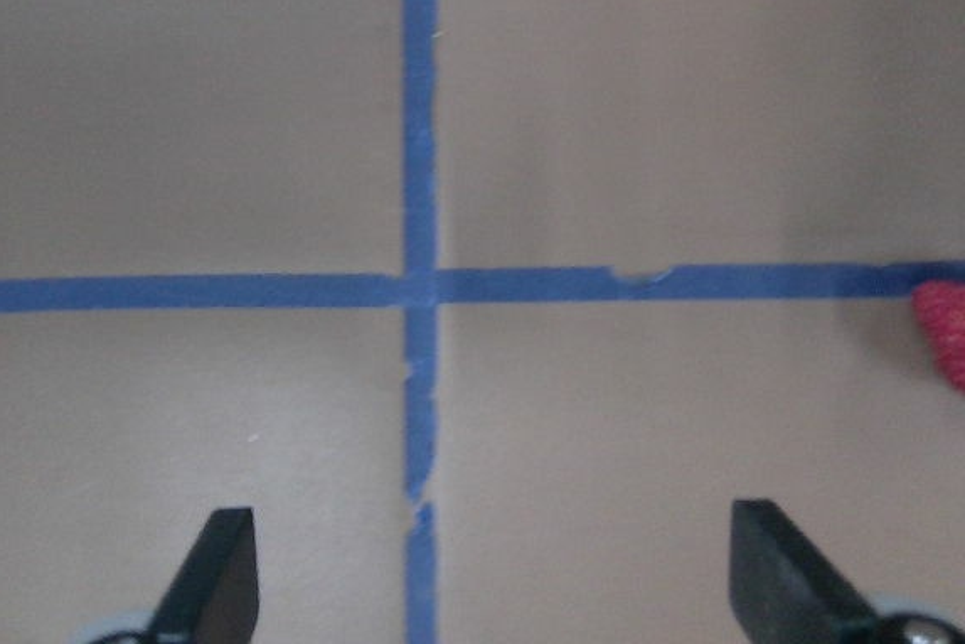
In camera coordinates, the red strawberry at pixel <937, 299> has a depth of 20.1 centimetres.
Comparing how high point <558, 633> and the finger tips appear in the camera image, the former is lower.
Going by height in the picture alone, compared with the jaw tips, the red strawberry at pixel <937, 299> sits higher.
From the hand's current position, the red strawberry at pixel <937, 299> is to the right.
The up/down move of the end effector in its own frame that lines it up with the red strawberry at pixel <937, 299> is 3.9 centimetres up.
